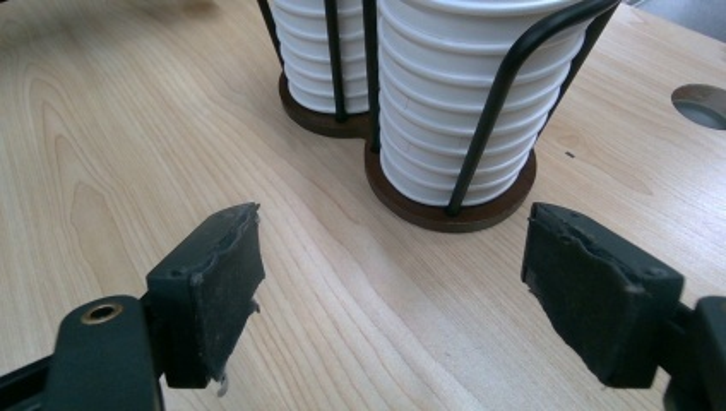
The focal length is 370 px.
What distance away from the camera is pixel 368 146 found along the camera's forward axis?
0.790 ft

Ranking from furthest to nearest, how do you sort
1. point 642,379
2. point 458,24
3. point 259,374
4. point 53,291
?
point 53,291 → point 259,374 → point 458,24 → point 642,379

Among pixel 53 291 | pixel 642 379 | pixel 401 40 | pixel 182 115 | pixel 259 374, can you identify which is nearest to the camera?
pixel 642 379

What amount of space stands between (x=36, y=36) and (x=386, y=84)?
387 mm

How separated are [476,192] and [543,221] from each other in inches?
4.49

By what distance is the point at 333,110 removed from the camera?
0.833ft

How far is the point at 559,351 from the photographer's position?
0.177 m

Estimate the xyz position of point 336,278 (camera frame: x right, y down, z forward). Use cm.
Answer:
(-1.4, 4.0, 20.4)

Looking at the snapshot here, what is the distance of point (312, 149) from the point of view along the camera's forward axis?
25.9cm

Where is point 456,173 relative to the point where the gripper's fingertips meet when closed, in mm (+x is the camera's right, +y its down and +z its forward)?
(38, -22, 72)

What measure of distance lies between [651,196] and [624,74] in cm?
12.1

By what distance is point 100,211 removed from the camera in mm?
237

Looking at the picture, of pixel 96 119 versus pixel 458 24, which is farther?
pixel 96 119

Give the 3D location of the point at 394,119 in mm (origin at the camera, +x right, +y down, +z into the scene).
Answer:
(16, -42, 184)

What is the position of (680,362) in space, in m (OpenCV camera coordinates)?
(0.052, 0.026, 0.061)

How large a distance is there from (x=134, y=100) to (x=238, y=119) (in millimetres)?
95

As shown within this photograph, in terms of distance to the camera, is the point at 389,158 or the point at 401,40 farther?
the point at 389,158

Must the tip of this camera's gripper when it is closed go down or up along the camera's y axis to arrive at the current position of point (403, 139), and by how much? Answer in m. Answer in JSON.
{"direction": "up", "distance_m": 0.039}

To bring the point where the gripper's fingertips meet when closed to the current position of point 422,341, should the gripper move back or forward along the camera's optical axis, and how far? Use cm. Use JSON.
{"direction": "forward", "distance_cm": 7.0}

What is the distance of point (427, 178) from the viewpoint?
195mm

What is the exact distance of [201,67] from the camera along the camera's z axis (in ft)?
1.048

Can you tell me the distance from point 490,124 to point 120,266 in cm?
21.3

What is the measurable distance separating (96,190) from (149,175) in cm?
3.5

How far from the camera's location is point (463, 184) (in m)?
0.180

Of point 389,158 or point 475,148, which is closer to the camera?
point 475,148

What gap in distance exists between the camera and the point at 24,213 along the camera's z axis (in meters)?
0.239

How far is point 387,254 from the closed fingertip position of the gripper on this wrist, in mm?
101
